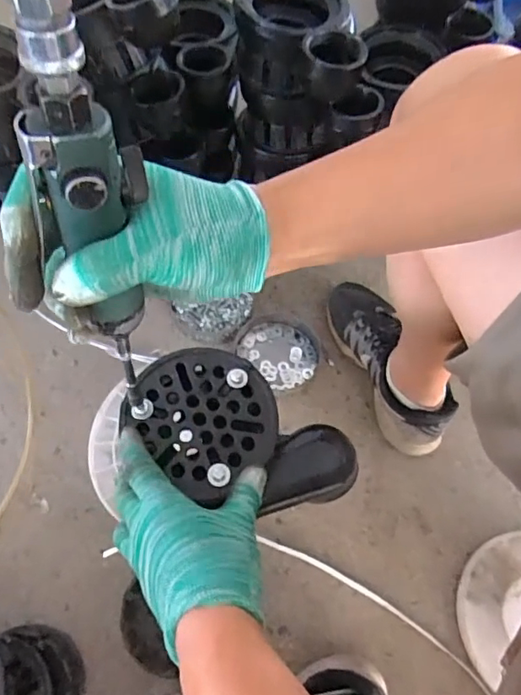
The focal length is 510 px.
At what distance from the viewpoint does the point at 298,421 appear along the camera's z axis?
0.77m

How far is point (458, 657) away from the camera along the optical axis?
636mm

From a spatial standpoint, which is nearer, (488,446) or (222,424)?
(222,424)

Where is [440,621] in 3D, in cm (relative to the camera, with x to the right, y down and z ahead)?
(23.3, 35.4, 65.7)

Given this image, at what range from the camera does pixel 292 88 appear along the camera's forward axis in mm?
658

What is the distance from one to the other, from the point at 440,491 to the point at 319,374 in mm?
247

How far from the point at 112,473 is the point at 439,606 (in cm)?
46.5

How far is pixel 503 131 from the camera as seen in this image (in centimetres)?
29.3

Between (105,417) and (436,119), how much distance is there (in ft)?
1.37

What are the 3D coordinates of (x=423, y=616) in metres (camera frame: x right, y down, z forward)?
(0.212, 0.350, 0.661)

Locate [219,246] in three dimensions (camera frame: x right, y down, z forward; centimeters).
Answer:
(-2.2, -5.5, 27.9)

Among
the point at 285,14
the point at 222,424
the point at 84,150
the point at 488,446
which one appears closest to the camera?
the point at 84,150

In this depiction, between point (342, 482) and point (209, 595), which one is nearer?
point (209, 595)

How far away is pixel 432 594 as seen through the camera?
0.67m

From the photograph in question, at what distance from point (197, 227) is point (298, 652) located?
57.8 cm

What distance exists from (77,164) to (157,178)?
58mm

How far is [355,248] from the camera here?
1.051ft

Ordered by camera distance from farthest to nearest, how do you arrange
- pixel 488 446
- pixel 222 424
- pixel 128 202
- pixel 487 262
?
pixel 488 446
pixel 222 424
pixel 487 262
pixel 128 202

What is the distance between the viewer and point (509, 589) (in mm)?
661

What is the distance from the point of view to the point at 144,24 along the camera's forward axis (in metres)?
0.54

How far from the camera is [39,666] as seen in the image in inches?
23.07

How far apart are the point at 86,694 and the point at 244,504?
421 millimetres
